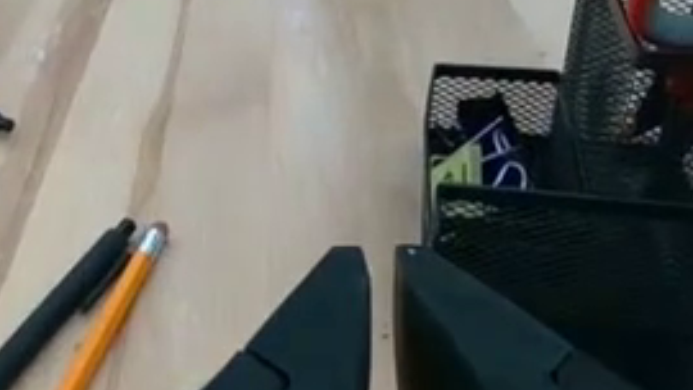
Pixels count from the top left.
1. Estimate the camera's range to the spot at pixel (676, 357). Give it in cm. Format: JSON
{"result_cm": 27.3}
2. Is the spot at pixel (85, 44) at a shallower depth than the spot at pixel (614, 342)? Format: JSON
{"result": false}
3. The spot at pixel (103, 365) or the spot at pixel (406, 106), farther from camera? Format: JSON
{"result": "spot at pixel (406, 106)"}
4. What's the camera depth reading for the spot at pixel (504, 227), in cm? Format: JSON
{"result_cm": 26.2}
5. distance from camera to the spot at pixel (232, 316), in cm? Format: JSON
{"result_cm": 27.9}
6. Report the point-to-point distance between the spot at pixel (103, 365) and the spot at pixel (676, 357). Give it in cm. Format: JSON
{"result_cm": 18.1}
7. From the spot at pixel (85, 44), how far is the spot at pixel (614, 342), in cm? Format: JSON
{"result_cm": 29.9}
